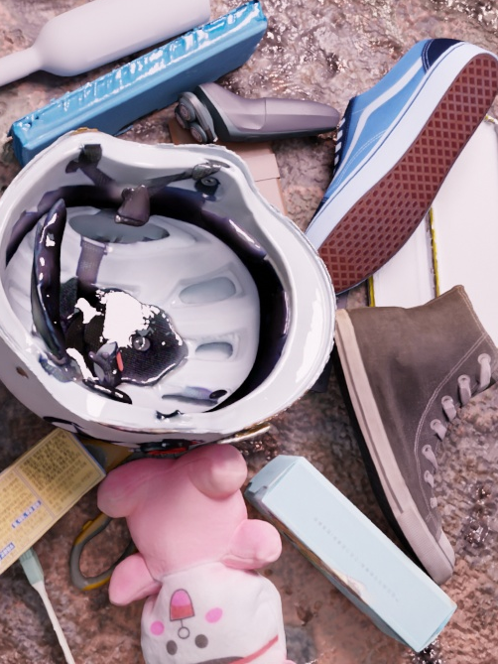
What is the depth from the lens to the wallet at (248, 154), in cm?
80.2
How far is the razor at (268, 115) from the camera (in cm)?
78.7
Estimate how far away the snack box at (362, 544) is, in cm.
73.7
